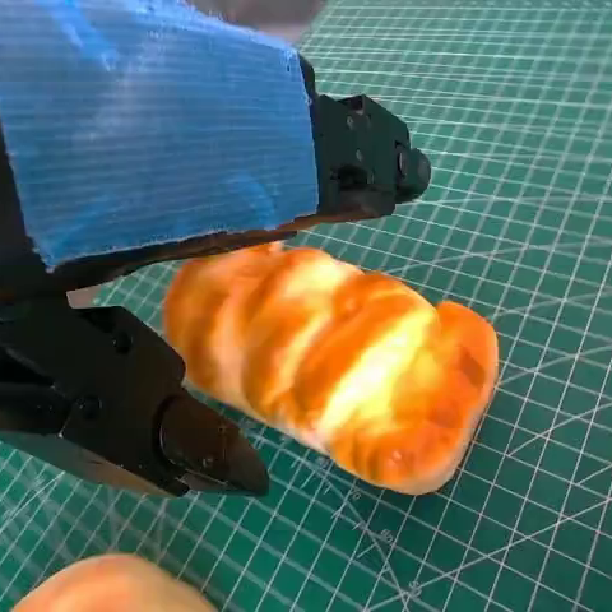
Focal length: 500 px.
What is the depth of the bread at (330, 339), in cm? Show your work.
Actual span: about 5.7 cm
Opposite edges: (286, 433), (363, 272)
Span in pixels = sqrt((363 - 286)^2 + (433 - 272)^2) = 178 px
Depth = focal length * actual span / span in pixels = 500 * 5.7 / 178 = 16.0 cm
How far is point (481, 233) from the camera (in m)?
0.192
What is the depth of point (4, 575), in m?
0.181
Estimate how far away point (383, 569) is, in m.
0.144
